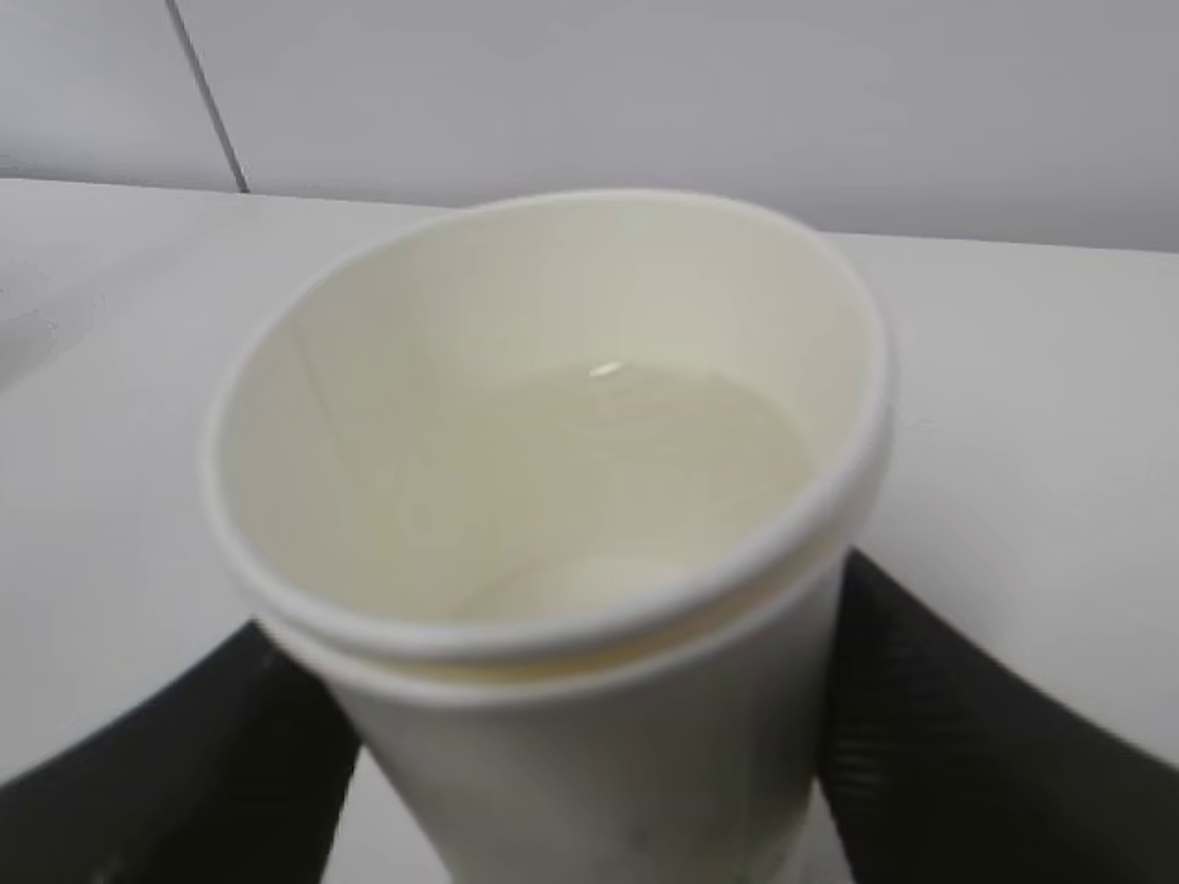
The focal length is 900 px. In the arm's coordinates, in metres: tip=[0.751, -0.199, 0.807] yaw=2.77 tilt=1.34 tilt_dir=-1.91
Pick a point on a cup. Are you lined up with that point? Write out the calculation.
Cup: pixel (619, 741)
Going straight down, the gripper lands at: (623, 777)
Error right in the picture ≈ 0.006 m
Error up in the picture ≈ -0.037 m, after correcting for the viewing angle (in raw pixels, the point is above the landing spot)
Picture right, in the arm's axes = (cos(yaw), sin(yaw)) = (cos(2.77), sin(2.77)) = (-0.932, 0.363)
Picture up, in the arm's axes = (-sin(yaw), cos(yaw)) = (-0.363, -0.932)
Move = error right × picture right + error up × picture up = 0.006 × (-0.932, 0.363) + (-0.037) × (-0.363, -0.932) = (0.008, 0.037) m
New position = tip + move = (0.751, -0.199) + (0.008, 0.037) = (0.759, -0.162) m
Length of the move = √(0.008² + 0.037²) = 0.038 m
Lined up (within 0.02 m)? 0.038 ≥ 0.02, so no
